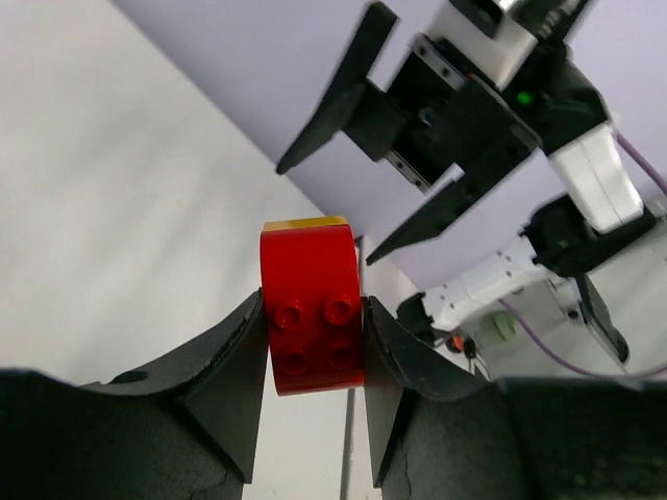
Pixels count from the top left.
Estimate depth: pixel x=207, y=311. I need it in inches.
Around 19.9 in.
Between pixel x=229, y=392 and pixel x=33, y=217, what's closest to the camera?
Looks like pixel x=229, y=392.
Ranking pixel x=482, y=345 and pixel x=126, y=181 by distance from the camera, which comes out farther?
Pixel x=482, y=345 is further away.
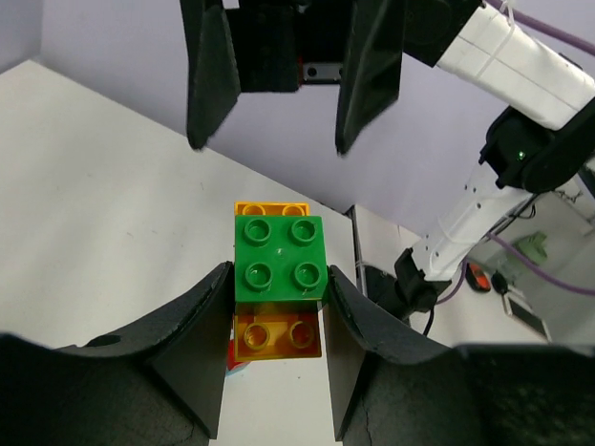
Estimate depth: pixel x=9, y=316. I need it in inches.
Around 15.0 in.
Between pixel x=553, y=110 and pixel x=442, y=64, what's closest to the camera?
Looks like pixel x=442, y=64.
Ranking pixel x=220, y=163 and pixel x=563, y=159 by distance from the camera, which comes out farther?
Pixel x=220, y=163 is further away.
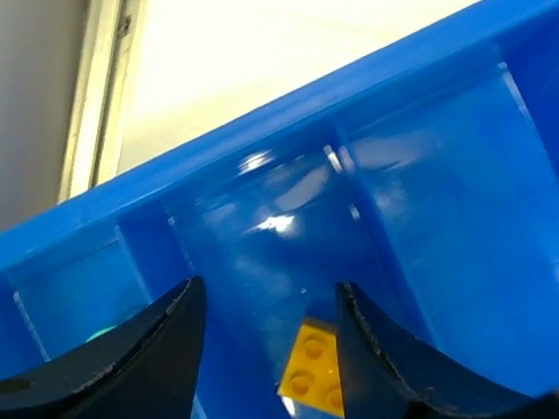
Estimate depth: pixel x=516, y=218. I need it in inches.
Around 8.7 in.
Between pixel x=246, y=144 and pixel x=438, y=107, what's closest to the camera?
Looks like pixel x=246, y=144.
Ranking pixel x=284, y=74 and pixel x=491, y=32 by distance from the camera, which comes out farther?
Pixel x=284, y=74 is further away.
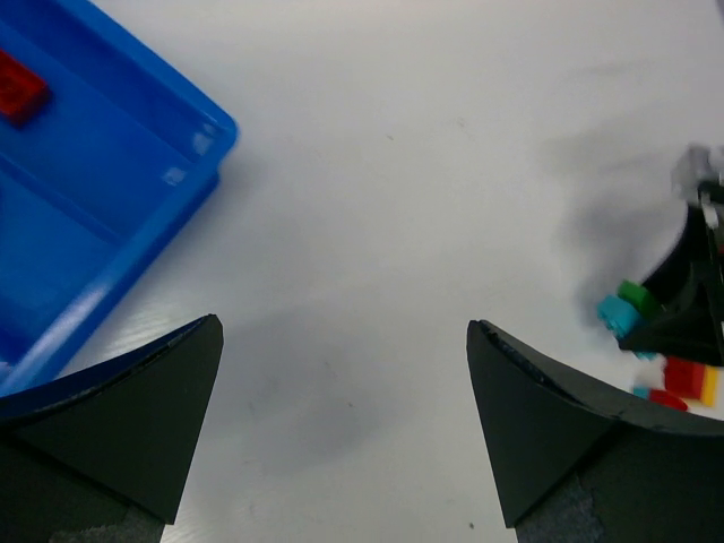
Estimate depth: pixel x=605, y=195. I need it in inches.
Around 19.2 in.
Between pixel x=60, y=198 and pixel x=712, y=427, what's closest to the camera?
Looks like pixel x=712, y=427.
Ranking pixel x=399, y=299 and pixel x=130, y=304 by distance from the camera, which comes out farther?
Pixel x=399, y=299 is further away.
